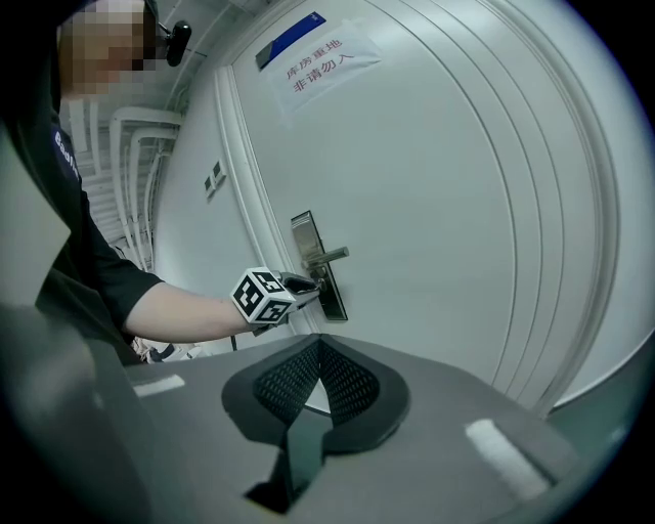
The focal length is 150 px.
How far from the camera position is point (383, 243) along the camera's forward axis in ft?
1.117

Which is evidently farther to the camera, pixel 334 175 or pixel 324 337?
pixel 334 175

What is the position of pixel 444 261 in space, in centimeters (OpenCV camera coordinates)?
(25.2, 0.3, 28.6)

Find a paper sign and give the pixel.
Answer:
(325, 60)

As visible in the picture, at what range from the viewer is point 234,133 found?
420mm

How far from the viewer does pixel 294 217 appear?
42.7 centimetres

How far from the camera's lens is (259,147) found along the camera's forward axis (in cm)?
41.2

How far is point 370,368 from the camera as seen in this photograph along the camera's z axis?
6.4cm

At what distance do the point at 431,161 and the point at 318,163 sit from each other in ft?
0.839

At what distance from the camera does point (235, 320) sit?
0.242 m

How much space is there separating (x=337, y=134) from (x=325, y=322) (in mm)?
540

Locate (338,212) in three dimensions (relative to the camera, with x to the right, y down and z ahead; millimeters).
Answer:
(27, -117, 368)

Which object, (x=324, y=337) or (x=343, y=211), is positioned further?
(x=343, y=211)

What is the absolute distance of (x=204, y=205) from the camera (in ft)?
2.120

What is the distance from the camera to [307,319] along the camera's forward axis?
0.521m

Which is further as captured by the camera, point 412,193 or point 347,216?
point 347,216

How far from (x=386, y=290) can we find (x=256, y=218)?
17.65 inches

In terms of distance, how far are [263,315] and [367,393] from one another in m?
0.228
